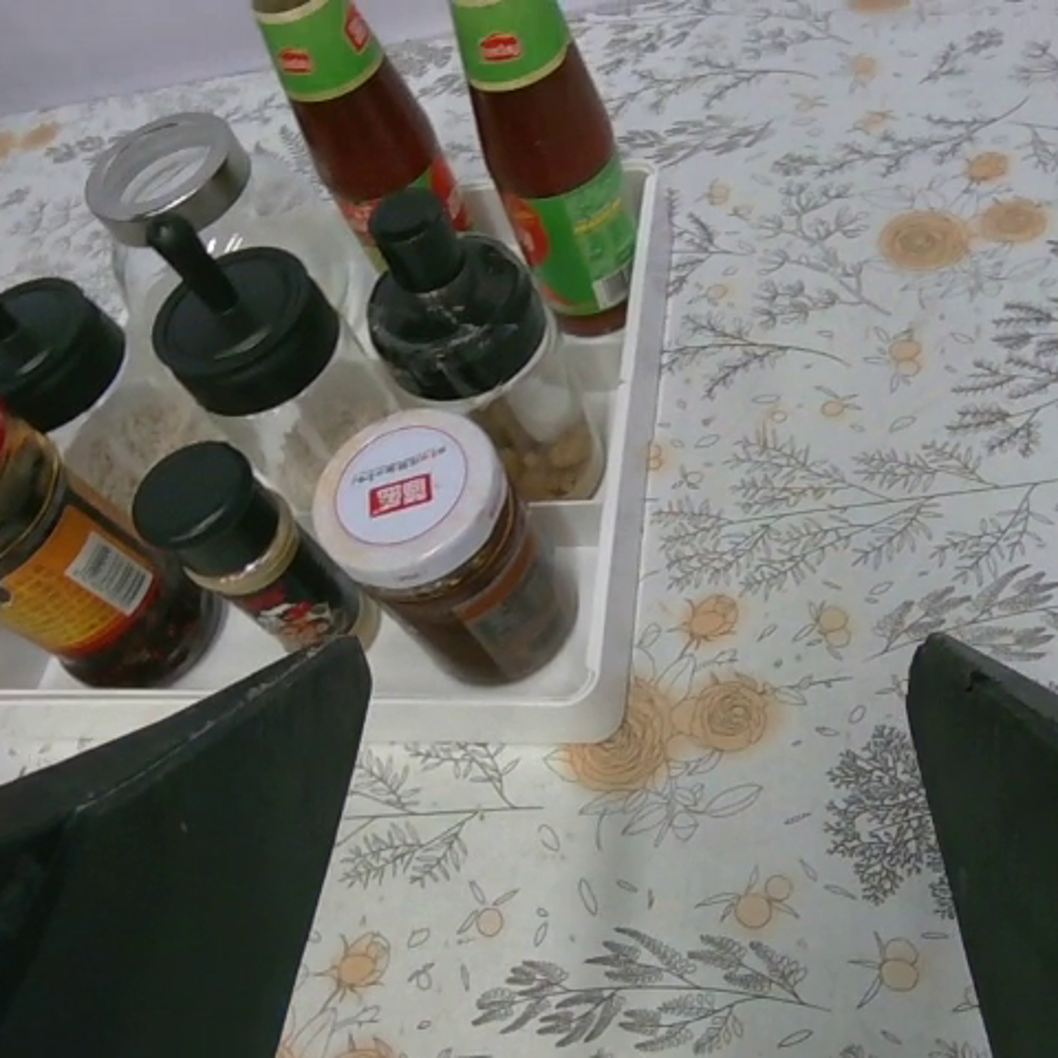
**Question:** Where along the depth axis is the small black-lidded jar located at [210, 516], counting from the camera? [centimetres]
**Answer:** About 29.5 centimetres.

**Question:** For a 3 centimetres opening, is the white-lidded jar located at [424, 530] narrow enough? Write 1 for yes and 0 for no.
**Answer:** 0

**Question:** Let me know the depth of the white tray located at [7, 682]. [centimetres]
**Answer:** About 39.4 centimetres.

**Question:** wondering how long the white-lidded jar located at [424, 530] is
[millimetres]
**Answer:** About 108 millimetres.

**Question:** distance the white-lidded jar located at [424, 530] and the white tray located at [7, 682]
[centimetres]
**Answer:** About 23.6 centimetres.

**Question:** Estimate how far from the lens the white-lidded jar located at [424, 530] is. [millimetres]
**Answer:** About 285 millimetres.

